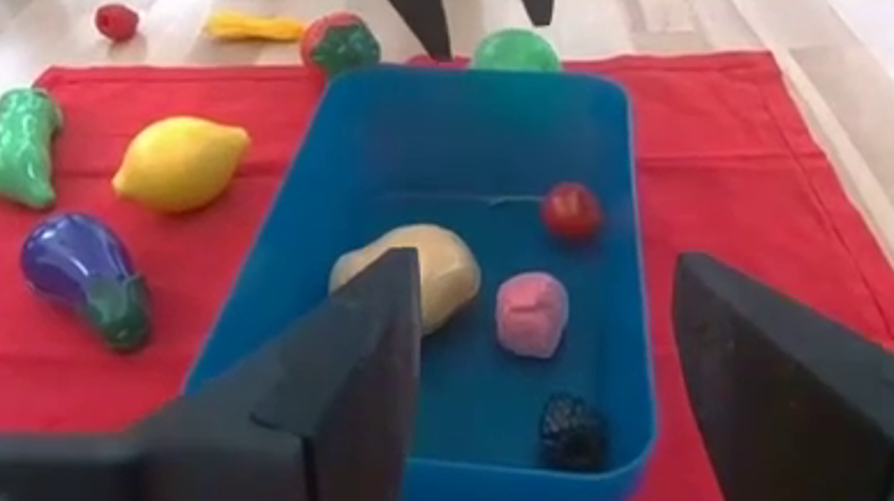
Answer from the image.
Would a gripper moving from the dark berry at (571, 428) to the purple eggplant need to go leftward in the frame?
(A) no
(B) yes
(B)
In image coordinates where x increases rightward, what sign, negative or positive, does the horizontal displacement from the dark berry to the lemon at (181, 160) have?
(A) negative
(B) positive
(A)
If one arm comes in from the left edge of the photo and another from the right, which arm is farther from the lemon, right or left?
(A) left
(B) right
(B)
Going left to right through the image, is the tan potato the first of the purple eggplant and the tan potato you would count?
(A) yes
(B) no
(B)
